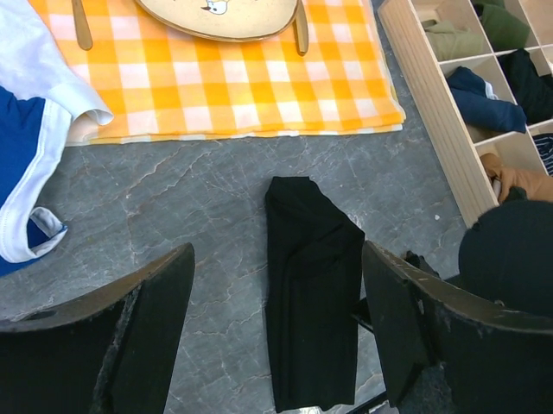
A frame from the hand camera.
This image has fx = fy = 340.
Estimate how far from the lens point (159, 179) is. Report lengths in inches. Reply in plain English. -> Relative to the camera, point (159, 179) sits at a depth of 12.3 in.
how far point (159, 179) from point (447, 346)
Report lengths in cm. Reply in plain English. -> The distance separating point (159, 179) and point (447, 346) is roughly 28.9 cm.
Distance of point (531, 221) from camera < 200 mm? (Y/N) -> Y
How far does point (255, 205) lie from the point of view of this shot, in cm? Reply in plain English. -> Along the camera's viewing axis, point (255, 205) is 34.0 cm out.
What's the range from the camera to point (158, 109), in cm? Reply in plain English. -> The camera sees point (158, 109) at a depth of 31.9 cm.
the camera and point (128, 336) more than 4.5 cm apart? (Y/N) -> Y
